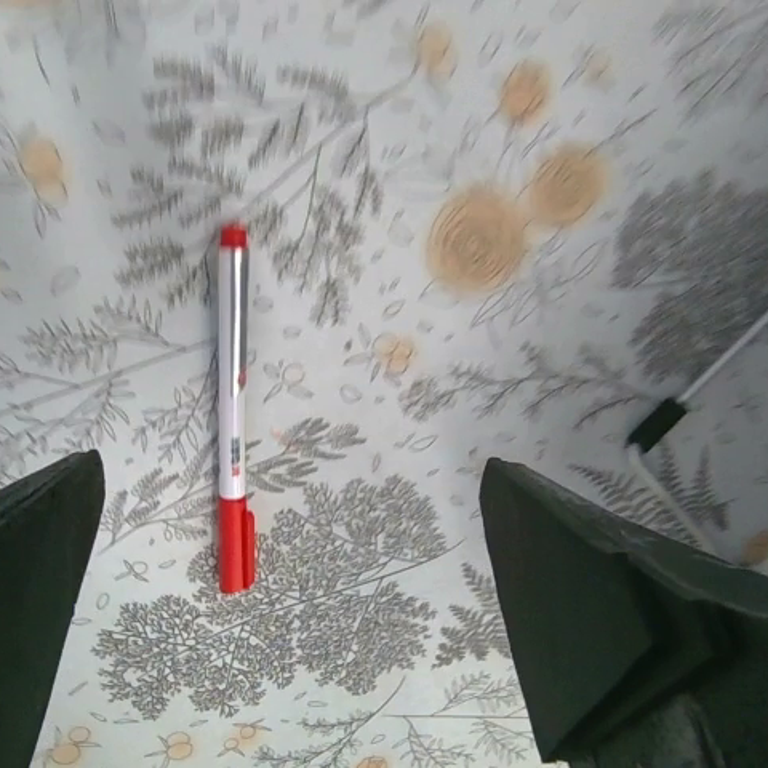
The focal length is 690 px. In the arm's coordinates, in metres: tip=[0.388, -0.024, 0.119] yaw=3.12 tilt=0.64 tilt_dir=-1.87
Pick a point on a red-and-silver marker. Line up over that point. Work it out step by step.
Red-and-silver marker: at (234, 256)
Going straight down, the gripper lands at: (228, 366)
Offset right in the image ≈ 0.003 m
Offset up in the image ≈ 0.040 m
Image right, in the arm's axes = (cos(yaw), sin(yaw)) = (cos(3.12), sin(3.12)) = (-1.000, 0.022)
Image up, in the arm's axes = (-sin(yaw), cos(yaw)) = (-0.022, -1.000)
Move = offset right × image right + offset up × image up = 0.003 × (-1.000, 0.022) + 0.040 × (-0.022, -1.000) = (-0.004, -0.040) m
New position = tip + move = (0.388, -0.024) + (-0.004, -0.040) = (0.384, -0.064) m
Length of the move = √((-0.004)² + (-0.040)²) = 0.040 m
Lined up already (within 0.02 m)? 0.040 ≥ 0.02, so no
